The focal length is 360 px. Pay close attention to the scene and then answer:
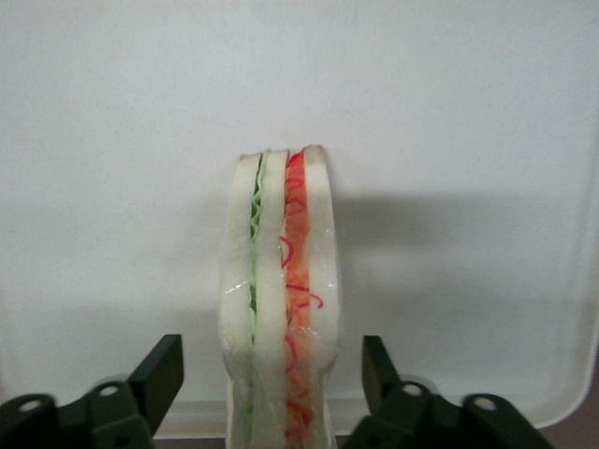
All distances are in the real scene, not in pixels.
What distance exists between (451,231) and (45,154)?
0.760ft

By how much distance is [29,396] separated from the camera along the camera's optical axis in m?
0.10

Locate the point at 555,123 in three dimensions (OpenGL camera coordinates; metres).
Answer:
(0.137, 0.058, -0.195)

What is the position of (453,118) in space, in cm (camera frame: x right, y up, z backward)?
(8.1, 6.0, -19.4)

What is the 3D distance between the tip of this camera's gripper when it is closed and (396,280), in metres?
0.09

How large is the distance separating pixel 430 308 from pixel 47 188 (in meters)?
0.23

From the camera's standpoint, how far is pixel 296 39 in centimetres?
18.5

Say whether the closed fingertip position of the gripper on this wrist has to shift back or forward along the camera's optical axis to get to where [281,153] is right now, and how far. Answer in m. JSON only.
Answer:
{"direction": "forward", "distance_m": 0.031}

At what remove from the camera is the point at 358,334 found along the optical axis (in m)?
0.23

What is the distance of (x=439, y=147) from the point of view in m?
0.20

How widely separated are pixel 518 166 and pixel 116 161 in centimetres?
22.3

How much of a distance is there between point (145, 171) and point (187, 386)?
139 mm

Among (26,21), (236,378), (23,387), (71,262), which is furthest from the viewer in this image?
(23,387)

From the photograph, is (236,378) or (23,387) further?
(23,387)

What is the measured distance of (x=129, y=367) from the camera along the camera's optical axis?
231 millimetres

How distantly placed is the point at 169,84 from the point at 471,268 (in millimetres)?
199

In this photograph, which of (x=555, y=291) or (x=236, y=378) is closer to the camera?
(x=236, y=378)

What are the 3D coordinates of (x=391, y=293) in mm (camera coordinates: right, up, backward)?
(54, -38, -219)

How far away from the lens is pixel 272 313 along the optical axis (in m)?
0.14

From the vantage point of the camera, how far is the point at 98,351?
0.23m

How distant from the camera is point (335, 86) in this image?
0.19 metres

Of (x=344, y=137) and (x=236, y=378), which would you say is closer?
(x=236, y=378)

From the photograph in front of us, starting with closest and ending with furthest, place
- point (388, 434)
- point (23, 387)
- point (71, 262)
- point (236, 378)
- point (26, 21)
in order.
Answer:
point (388, 434)
point (236, 378)
point (26, 21)
point (71, 262)
point (23, 387)

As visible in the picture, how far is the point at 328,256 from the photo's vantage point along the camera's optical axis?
14.4 cm

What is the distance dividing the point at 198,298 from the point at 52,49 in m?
0.15

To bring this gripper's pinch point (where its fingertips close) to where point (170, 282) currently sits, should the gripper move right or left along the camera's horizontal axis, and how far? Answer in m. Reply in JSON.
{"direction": "left", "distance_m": 0.067}

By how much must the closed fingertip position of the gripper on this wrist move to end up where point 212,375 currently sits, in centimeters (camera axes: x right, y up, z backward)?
(-4.5, -4.2, -6.9)
